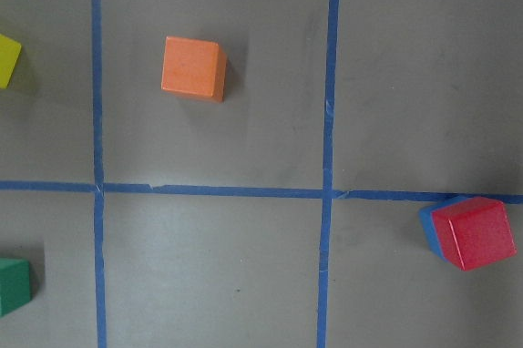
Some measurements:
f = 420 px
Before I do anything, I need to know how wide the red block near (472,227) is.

6.0 cm wide.

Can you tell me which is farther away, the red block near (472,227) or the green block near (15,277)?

The more distant is the green block.

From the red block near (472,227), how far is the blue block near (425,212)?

roughly 7.3 cm

